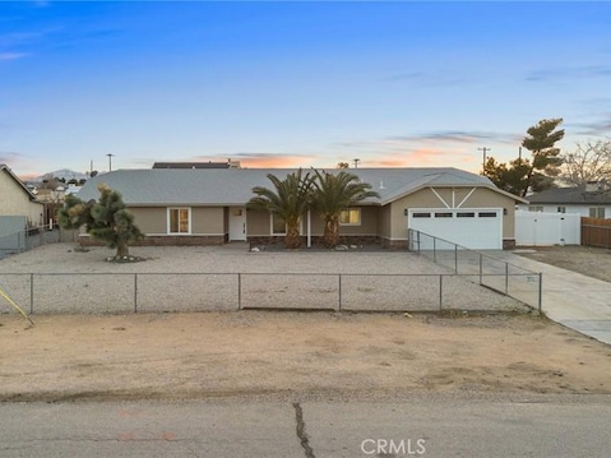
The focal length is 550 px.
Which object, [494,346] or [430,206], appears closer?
[494,346]

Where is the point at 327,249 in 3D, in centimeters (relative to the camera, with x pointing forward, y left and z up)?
(3116, -121, -116)

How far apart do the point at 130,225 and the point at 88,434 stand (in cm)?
1931

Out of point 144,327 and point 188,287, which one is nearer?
point 144,327

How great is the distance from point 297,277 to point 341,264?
14.2 ft

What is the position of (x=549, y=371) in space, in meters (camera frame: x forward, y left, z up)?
(9.65, -4.19, -2.46)

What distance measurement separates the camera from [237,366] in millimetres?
9555

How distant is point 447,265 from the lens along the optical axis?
2401cm

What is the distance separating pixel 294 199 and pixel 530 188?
50.2 metres

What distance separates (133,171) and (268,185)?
10569 mm

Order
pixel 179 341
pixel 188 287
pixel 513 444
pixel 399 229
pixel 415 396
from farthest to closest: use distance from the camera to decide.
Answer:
pixel 399 229 > pixel 188 287 > pixel 179 341 > pixel 415 396 > pixel 513 444

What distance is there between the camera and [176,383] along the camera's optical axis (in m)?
8.61

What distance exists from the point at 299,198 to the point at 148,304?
1671 cm

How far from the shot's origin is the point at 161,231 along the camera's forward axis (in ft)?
109

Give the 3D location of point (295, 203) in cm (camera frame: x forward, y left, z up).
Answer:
(3066, 59, 143)

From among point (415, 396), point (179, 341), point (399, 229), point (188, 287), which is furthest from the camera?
point (399, 229)

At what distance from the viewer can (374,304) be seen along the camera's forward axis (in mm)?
15360

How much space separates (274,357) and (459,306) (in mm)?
6845

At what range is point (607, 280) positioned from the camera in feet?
68.5

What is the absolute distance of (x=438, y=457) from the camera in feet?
19.7

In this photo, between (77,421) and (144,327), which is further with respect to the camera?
(144,327)

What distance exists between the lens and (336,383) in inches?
343

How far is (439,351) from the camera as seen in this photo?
10889 millimetres
